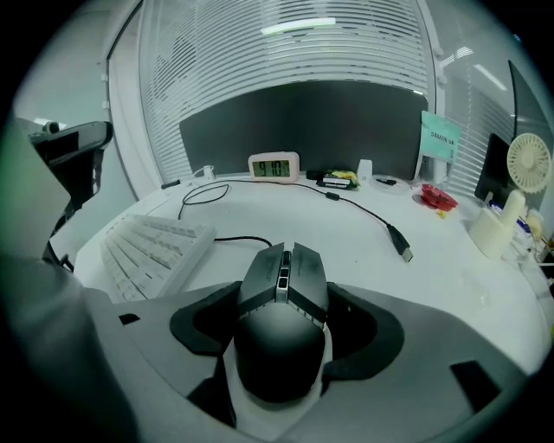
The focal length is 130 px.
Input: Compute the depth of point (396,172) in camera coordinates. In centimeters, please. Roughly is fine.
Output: 27 centimeters
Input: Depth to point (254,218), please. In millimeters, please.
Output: 220 millimeters
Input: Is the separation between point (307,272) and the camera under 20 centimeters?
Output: yes
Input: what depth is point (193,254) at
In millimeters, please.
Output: 122 millimeters
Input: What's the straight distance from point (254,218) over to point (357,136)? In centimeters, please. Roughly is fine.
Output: 31 centimeters
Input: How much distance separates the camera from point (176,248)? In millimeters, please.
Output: 118 millimeters
